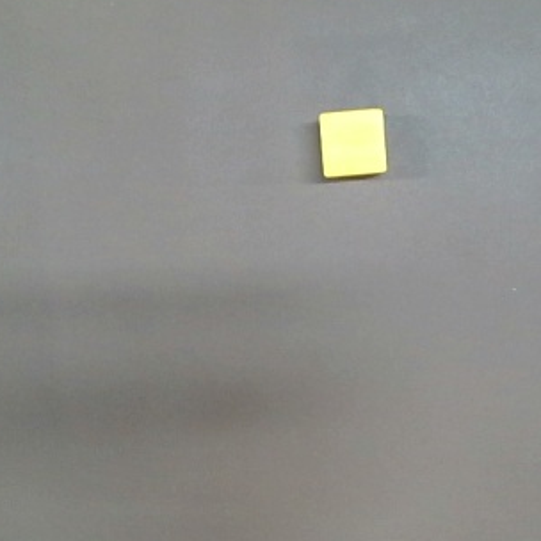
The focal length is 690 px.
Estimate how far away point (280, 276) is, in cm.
60.7
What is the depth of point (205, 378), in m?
0.626
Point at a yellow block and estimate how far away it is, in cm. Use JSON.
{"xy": [355, 150], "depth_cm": 54.4}
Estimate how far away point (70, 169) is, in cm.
59.4
